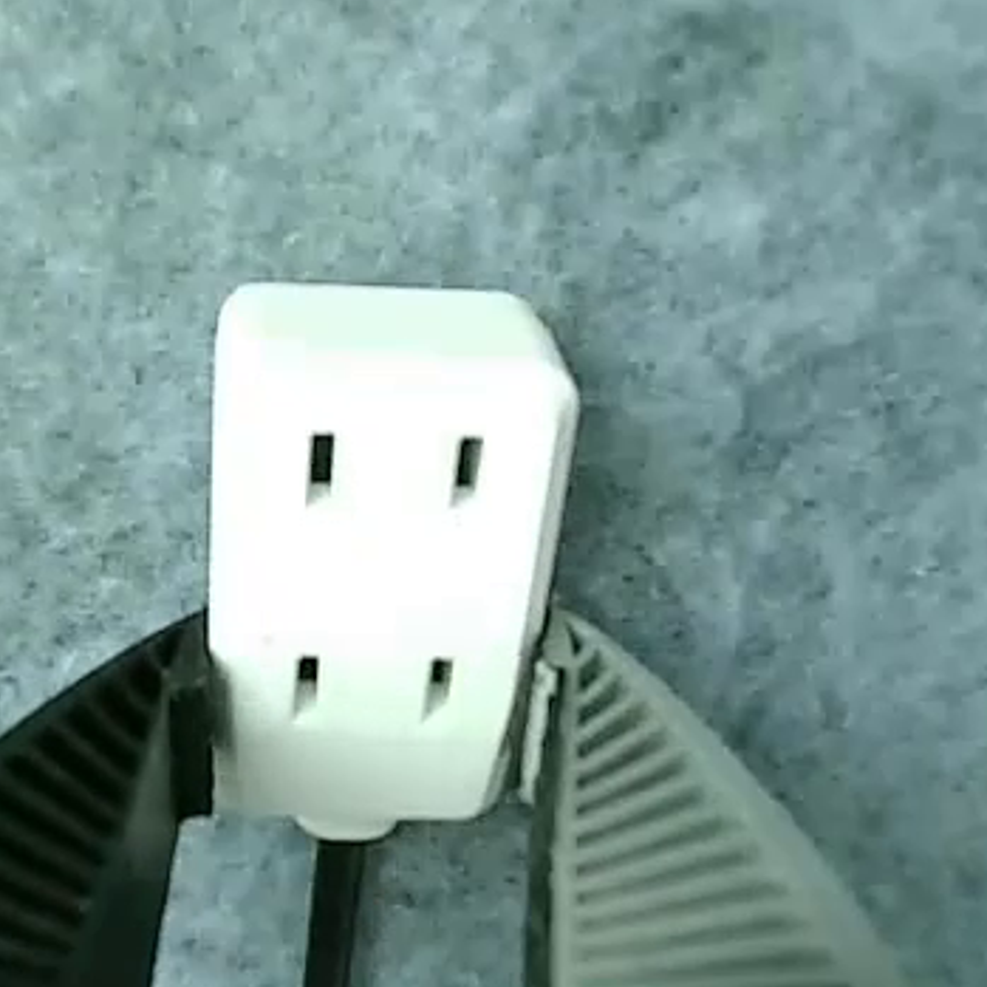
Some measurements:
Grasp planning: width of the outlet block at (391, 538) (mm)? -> 30 millimeters wide.
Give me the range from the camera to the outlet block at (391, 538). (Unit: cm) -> Estimated at 11.0 centimeters.
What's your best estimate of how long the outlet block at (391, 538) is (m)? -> 0.054 meters, roughly.
